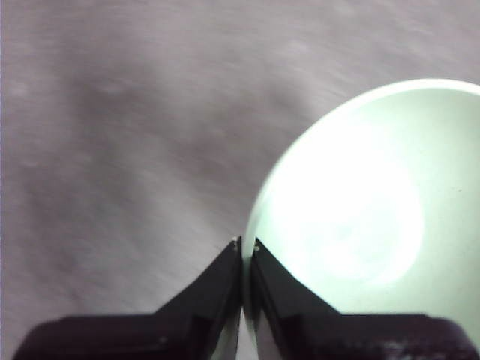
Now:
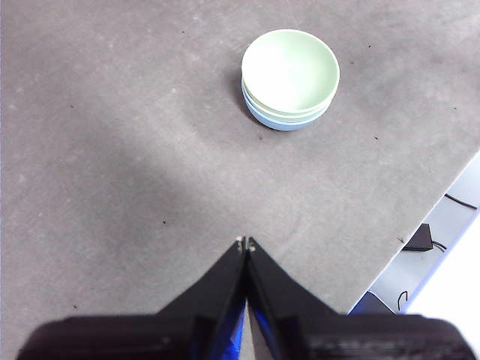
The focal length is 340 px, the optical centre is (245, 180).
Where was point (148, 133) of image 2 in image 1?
[237, 95]
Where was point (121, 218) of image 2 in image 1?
[157, 219]
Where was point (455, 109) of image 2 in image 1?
out of view
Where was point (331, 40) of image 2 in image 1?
out of view
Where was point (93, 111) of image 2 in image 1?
[164, 22]
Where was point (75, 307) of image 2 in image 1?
hidden
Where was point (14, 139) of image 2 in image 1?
[22, 16]
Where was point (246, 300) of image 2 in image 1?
on the gripper
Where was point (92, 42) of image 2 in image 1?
out of view
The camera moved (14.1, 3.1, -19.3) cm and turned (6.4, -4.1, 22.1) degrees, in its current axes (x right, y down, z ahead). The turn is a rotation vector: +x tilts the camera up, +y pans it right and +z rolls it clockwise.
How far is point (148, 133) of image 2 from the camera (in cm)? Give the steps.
Match in image 1: (237, 95)
Lens distortion: small
With the camera's turn undone = (237, 95) rotated by (-6.4, 4.1, -22.1) degrees = (237, 138)
Shift in x = 237 - 148 = 89 px
Pixels from centre = 237 - 245 = -8 px
Depth = (focal length * move right - pixels from centre * move ahead) / shift = (340 * 14.1 - (-8) * (-19.3)) / 89 = (4794 - 154.4) / 89 = 4639.6 / 89 = 52.1 cm
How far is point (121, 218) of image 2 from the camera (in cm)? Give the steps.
Match in image 1: (157, 219)
Lens distortion: small
With the camera's turn undone = (157, 219) rotated by (-6.4, 4.1, -22.1) degrees = (209, 283)
Shift in x = 209 - 121 = 88 px
Pixels from centre = 209 - 245 = -36 px
Depth = (focal length * move right - pixels from centre * move ahead) / shift = (340 * 14.1 - (-36) * (-19.3)) / 88 = (4794 - 694.8) / 88 = 4099.2 / 88 = 46.6 cm
